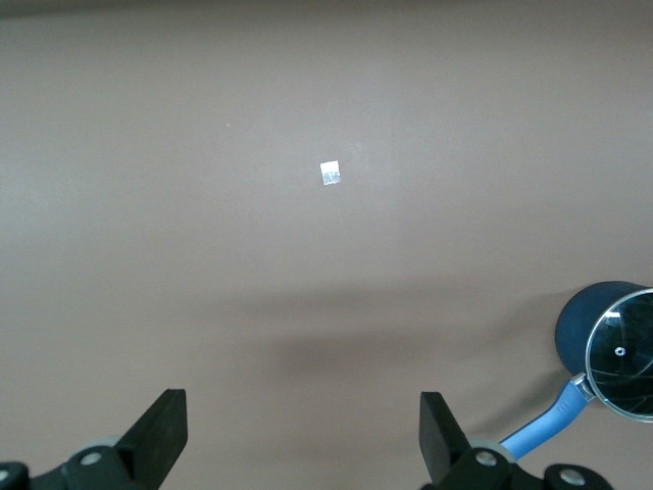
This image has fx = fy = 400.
The camera sees the surface at (631,339) at a depth of 0.544 m.
The depth of the surface at (151,294) is 0.583 m.
Going straight from the surface at (95,349) to the surface at (151,294) covers 0.125 m.
